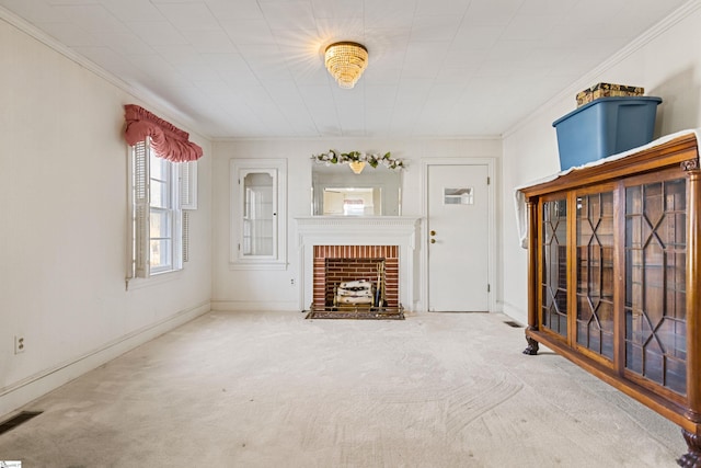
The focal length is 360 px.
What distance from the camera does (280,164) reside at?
16.3ft

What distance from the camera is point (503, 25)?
7.39ft

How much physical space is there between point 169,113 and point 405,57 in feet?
8.55

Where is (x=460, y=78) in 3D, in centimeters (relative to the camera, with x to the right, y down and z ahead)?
(92, -130, 304)

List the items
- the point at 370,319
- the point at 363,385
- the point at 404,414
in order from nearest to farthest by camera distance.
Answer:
the point at 404,414 < the point at 363,385 < the point at 370,319

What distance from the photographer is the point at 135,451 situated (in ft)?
5.77

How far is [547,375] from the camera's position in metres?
2.70

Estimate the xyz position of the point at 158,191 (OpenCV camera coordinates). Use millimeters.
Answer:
(-2011, -447, 3816)

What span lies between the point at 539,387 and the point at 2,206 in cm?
354

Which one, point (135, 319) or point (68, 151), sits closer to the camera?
point (68, 151)

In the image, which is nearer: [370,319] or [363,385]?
[363,385]

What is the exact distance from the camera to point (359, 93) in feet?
11.0

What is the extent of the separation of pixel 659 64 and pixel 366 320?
3417 mm

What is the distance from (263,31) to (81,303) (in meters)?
2.34

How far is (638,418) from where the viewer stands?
2.07m

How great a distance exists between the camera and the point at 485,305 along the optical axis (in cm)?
487

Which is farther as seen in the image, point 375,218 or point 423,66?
point 375,218

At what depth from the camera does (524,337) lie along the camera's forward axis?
372 centimetres

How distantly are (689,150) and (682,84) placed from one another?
895mm

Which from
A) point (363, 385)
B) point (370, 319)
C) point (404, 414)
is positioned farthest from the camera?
point (370, 319)

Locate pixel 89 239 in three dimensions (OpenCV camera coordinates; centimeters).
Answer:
(-199, 4, 278)

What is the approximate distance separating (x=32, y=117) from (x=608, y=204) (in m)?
3.63

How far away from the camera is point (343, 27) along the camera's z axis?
7.46 feet
